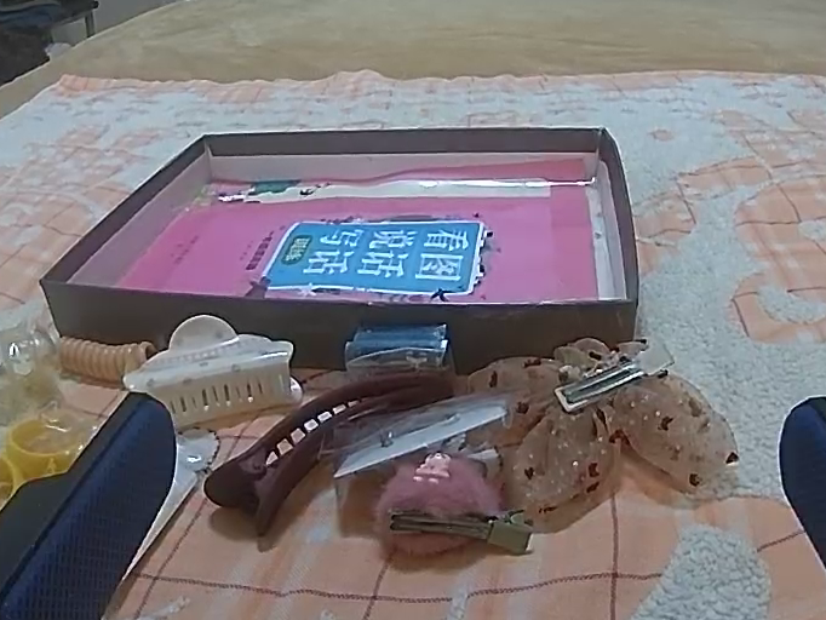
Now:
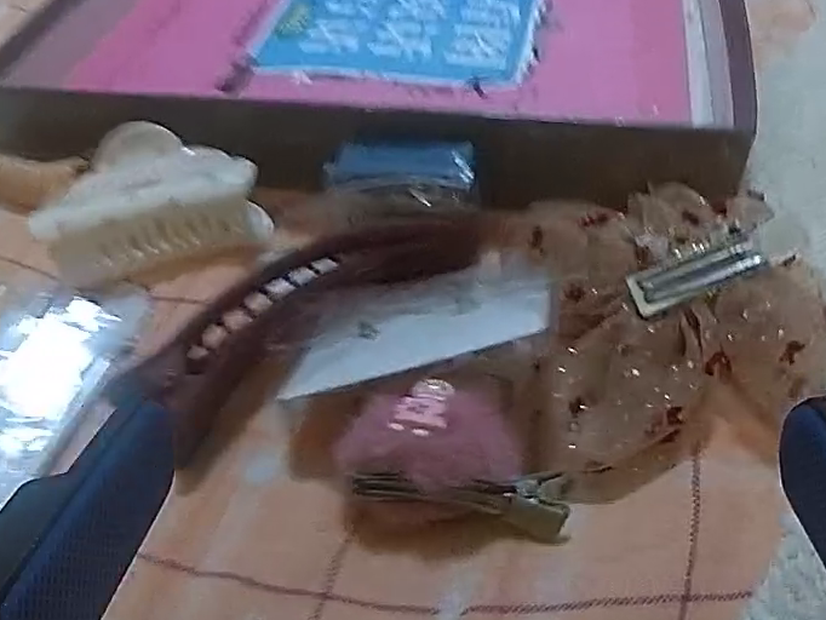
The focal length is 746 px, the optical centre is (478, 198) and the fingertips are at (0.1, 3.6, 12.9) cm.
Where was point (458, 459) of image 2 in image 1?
[458, 496]
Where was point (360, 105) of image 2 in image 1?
[363, 301]
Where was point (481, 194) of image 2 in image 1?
[452, 360]
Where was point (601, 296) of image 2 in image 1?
[539, 407]
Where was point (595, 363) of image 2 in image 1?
[539, 448]
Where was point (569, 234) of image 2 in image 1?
[515, 373]
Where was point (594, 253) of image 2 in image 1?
[532, 382]
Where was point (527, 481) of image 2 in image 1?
[502, 514]
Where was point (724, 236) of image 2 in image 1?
[617, 362]
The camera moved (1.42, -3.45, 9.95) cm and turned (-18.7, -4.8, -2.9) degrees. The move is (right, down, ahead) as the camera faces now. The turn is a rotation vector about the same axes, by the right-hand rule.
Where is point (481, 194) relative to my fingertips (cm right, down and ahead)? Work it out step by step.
Match in image 1: (452, 360)
Lens distortion: small
Without the rotation = (452, 360) rotated by (18.7, 4.8, 2.9) degrees = (513, 114)
Disparity in y = 114 - 194 = -80 px
Pixels from centre = 114 - 198 = -84 px
Depth = (focal length * move down - pixels from centre * move ahead) / disparity = (746 * (-3.45) - (-84) * 9.95) / (-80) = (-2573.7 - (-835.8)) / (-80) = -1737.9 / (-80) = 21.7 cm
Right of the camera = (x - centre x) * depth / focal length = (481 - 478) * 21.7 / 746 = 0.1 cm
Down from the camera = (y - centre y) * depth / focal length = (194 - 198) * 21.7 / 746 = -0.1 cm
Offset = (right, down, depth) - fingertips = (0.1, -0.1, 21.7) - (0.1, 3.6, 12.9) = (0.0, -3.7, 8.8) cm
Between the fingers? no
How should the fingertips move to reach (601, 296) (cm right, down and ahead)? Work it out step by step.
Match in image 1: (539, 407)
Lens distortion: small
Without the rotation = (539, 407) rotated by (18.7, 4.8, 2.9) degrees = (595, 163)
Disparity in y = 163 - 296 = -133 px
Pixels from centre = 163 - 198 = -35 px
Depth = (focal length * move down - pixels from centre * move ahead) / disparity = (746 * (-3.45) - (-35) * 9.95) / (-133) = (-2573.7 - (-348.25)) / (-133) = -2225.45 / (-133) = 16.7 cm
Right of the camera = (x - centre x) * depth / focal length = (601 - 478) * 16.7 / 746 = 2.8 cm
Down from the camera = (y - centre y) * depth / focal length = (296 - 198) * 16.7 / 746 = 2.2 cm
Offset = (right, down, depth) - fingertips = (2.8, 2.2, 16.7) - (0.1, 3.6, 12.9) = (2.7, -1.4, 3.8) cm
Between the fingers? no
